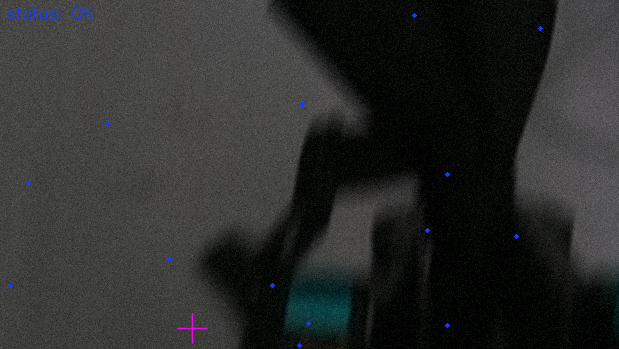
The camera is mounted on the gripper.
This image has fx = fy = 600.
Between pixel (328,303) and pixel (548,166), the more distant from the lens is pixel (548,166).
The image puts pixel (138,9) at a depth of 0.26 m.
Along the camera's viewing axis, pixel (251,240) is 0.21 m out.
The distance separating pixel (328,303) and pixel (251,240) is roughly 0.13 m.
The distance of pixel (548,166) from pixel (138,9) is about 0.17 m.
